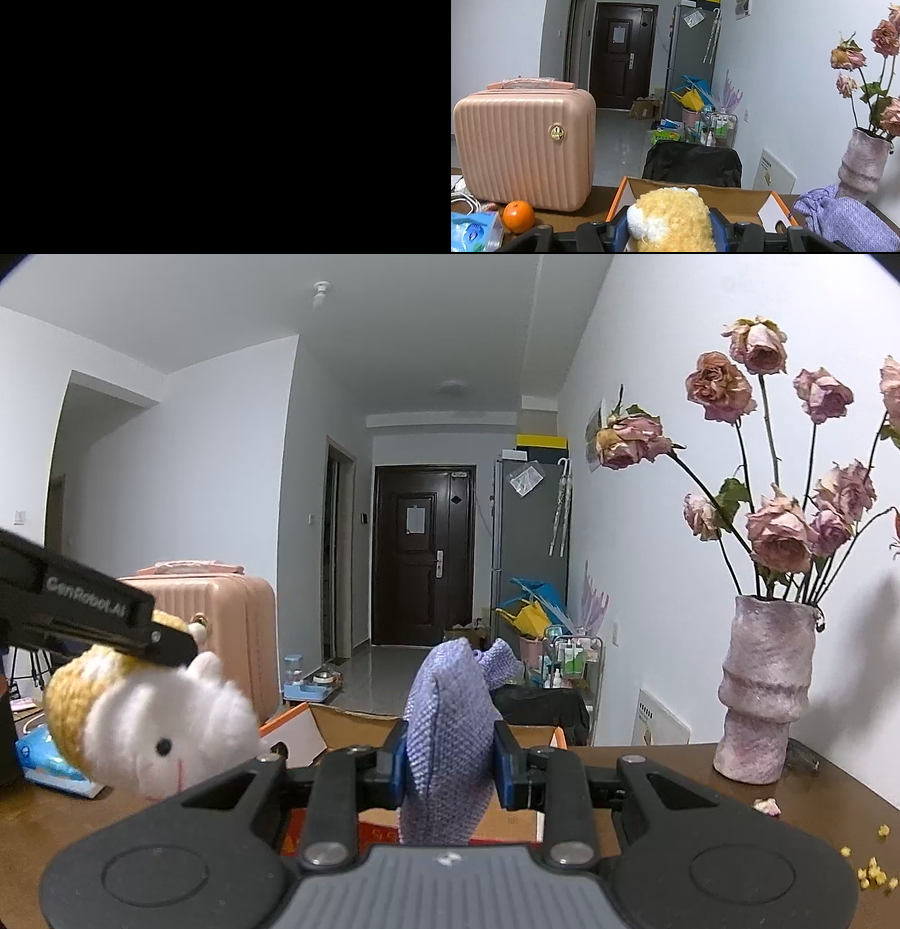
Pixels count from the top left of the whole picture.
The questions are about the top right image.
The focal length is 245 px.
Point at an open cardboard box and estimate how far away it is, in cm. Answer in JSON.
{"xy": [737, 201], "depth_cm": 52.4}
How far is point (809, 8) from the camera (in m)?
1.01
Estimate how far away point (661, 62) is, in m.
4.53
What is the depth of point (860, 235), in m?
0.15
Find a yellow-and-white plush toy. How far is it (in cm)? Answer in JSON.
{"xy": [676, 227], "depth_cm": 11.8}
